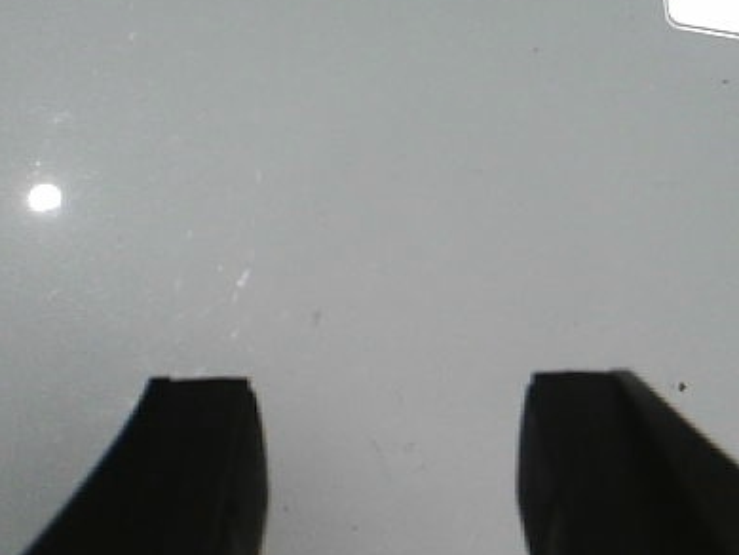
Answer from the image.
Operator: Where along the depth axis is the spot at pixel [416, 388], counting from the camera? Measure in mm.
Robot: 370mm
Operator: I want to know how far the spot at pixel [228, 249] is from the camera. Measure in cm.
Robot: 38.6cm
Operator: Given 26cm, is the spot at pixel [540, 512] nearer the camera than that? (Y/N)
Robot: Y
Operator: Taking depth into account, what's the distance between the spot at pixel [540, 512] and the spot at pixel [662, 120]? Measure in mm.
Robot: 380mm
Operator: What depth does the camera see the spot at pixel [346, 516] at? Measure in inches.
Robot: 13.5in
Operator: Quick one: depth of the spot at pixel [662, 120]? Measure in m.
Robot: 0.451m
